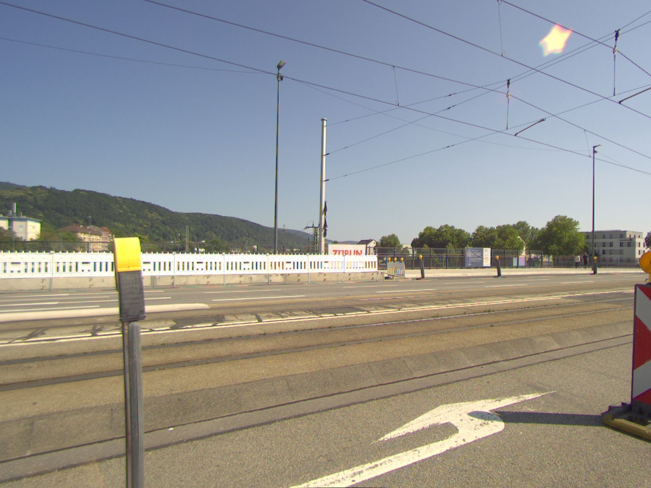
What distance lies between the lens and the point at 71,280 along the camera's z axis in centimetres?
1606

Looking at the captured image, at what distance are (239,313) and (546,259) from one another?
43.9m

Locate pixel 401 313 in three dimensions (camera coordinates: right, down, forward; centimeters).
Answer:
(151, 131, 782)

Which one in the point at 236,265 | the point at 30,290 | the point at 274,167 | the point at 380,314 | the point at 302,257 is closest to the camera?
the point at 380,314

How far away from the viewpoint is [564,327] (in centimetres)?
646

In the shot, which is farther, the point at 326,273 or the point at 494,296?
the point at 326,273

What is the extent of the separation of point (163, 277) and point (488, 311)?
14.0 metres

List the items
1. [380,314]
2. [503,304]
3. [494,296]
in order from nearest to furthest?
1. [380,314]
2. [503,304]
3. [494,296]

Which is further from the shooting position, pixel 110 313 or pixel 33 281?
pixel 33 281

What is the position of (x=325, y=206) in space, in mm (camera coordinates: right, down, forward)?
(1, -2262, 25347)

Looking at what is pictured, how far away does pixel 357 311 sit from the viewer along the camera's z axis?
7967 mm

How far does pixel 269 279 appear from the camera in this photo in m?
19.9

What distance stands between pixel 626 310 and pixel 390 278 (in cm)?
1837

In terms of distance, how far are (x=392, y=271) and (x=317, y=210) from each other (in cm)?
607

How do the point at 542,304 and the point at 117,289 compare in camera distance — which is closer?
the point at 542,304

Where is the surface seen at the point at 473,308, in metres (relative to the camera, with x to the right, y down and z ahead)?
(3.24, 1.34, 8.57)

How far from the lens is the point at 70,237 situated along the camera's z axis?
76.4 ft

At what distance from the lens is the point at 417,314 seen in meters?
7.65

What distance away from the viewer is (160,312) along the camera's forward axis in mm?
8145

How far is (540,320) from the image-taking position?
7.13 meters

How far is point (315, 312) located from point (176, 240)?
20.3m

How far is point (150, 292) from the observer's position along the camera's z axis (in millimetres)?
13989

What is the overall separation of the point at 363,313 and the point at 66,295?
10.4 metres
